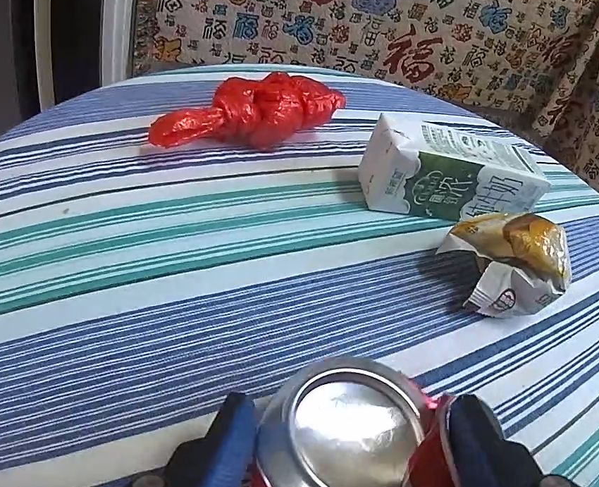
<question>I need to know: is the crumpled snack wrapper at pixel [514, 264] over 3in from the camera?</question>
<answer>yes</answer>
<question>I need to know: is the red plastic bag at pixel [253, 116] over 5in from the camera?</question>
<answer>yes</answer>
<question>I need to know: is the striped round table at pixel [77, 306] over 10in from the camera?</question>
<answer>no</answer>
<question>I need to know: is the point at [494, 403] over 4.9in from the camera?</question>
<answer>yes</answer>
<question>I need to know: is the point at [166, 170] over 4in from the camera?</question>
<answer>yes</answer>
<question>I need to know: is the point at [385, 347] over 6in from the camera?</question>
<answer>yes</answer>
